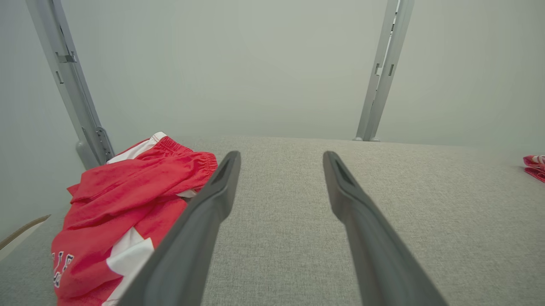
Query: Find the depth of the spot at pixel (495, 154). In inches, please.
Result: Approximately 16.9 in.
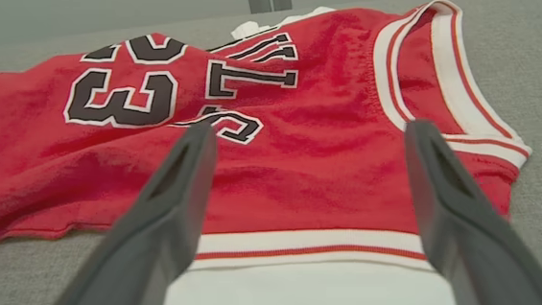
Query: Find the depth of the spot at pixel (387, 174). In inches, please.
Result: Approximately 10.3 in.
